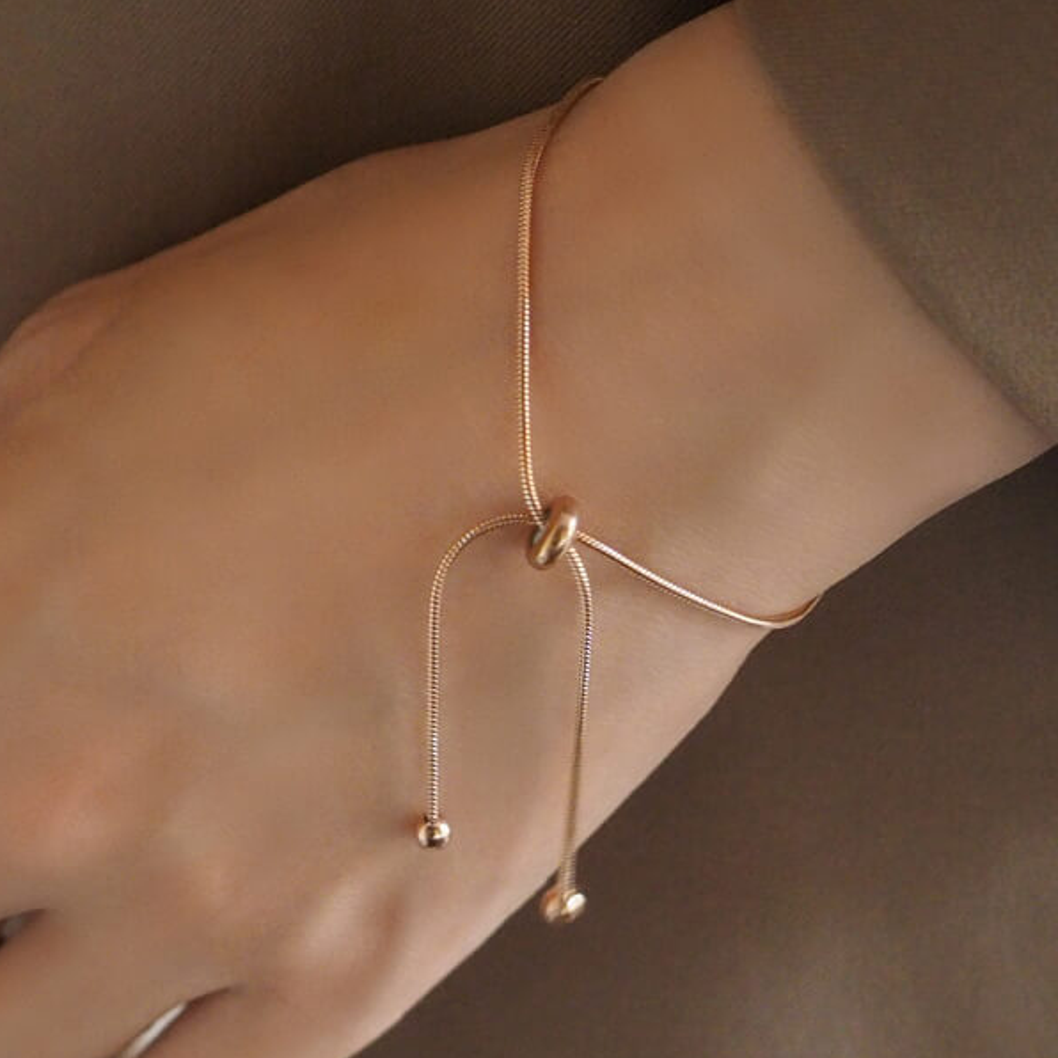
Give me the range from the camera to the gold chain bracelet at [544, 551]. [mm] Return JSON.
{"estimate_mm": 285}
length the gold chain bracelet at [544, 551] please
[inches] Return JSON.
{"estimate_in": 3}
